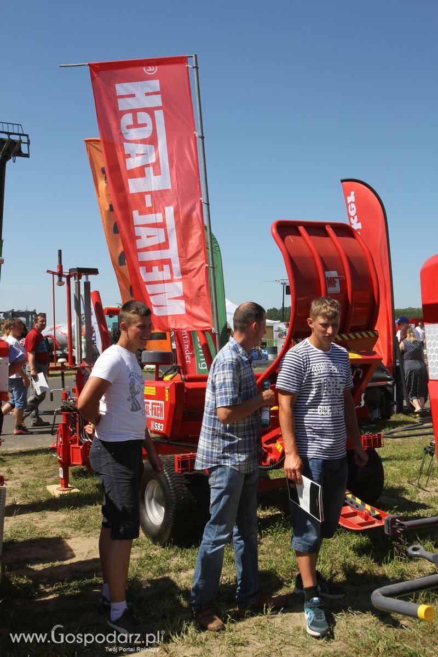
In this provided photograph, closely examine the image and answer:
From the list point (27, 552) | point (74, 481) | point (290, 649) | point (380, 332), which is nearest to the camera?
point (290, 649)

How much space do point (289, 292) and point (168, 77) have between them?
2.66m

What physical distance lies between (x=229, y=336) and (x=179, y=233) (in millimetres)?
7196

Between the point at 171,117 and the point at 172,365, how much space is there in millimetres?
2897

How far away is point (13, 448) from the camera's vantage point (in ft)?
30.2

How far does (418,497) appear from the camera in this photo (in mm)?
5922

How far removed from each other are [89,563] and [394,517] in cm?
262

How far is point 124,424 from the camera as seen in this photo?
3.31m

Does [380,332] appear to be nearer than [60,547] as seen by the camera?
No

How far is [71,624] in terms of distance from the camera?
11.0 ft

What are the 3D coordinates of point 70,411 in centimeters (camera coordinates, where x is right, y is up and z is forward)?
(-174, -97, 670)

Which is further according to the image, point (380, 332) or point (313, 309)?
point (380, 332)

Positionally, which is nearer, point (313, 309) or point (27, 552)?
point (313, 309)

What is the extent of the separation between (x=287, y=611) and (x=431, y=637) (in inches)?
33.1

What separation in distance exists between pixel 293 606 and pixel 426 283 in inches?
93.1

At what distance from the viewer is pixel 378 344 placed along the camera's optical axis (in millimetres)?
10812

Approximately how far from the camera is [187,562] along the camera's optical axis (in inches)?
169

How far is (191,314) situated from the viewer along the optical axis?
18.4 feet

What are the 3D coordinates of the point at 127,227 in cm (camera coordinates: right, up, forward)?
(-91, 101, 572)

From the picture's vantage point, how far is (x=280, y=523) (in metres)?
5.08

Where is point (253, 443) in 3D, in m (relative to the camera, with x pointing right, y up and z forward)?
(0.20, -0.68, 3.38)

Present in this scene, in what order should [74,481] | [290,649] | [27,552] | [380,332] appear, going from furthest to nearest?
[380,332] > [74,481] > [27,552] > [290,649]

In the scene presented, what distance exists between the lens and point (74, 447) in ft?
20.5
